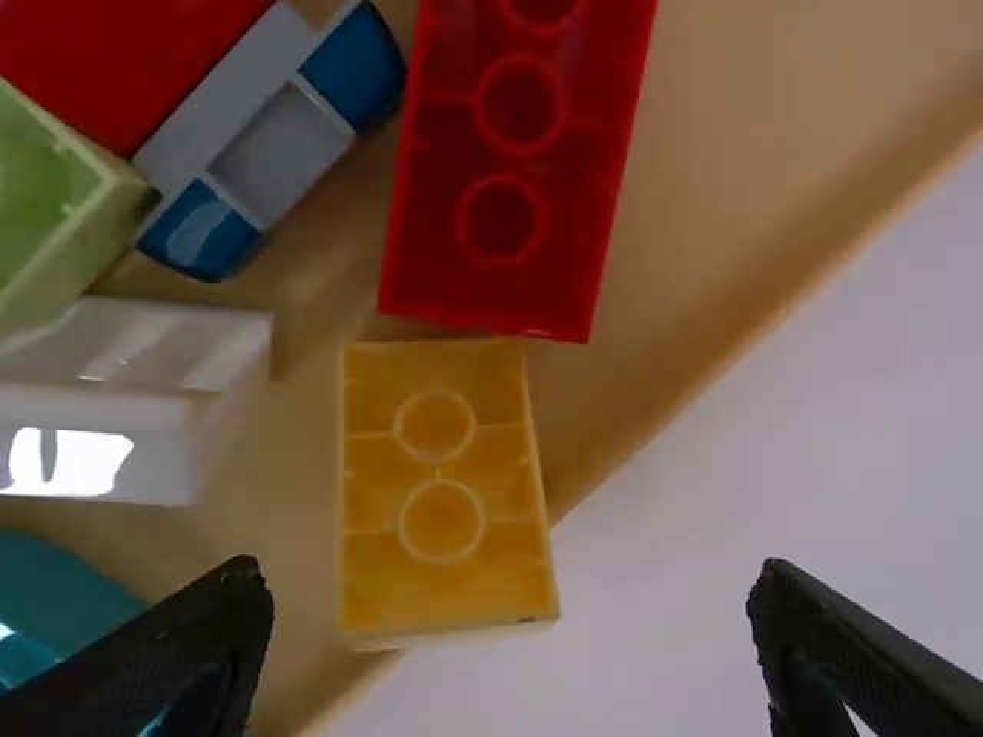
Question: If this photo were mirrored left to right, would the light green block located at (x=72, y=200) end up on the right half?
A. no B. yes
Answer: B. yes

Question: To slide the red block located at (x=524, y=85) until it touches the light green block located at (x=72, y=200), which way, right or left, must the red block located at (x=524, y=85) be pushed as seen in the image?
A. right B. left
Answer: B. left

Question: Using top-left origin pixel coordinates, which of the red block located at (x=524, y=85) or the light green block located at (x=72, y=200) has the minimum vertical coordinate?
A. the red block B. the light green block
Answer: A. the red block

